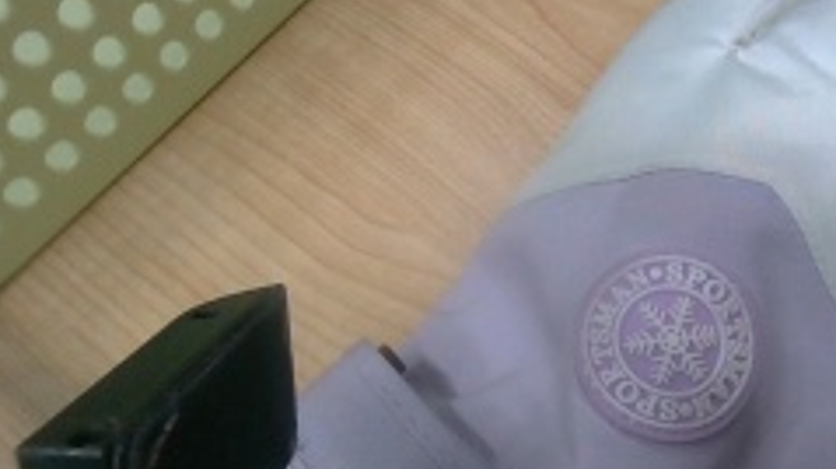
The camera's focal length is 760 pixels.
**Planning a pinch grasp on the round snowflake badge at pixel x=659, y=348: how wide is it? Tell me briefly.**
The width across the round snowflake badge at pixel x=659, y=348 works out to 2.6 centimeters.

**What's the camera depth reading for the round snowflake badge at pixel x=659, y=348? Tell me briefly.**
Along the camera's viewing axis, the round snowflake badge at pixel x=659, y=348 is 11.9 centimeters out.

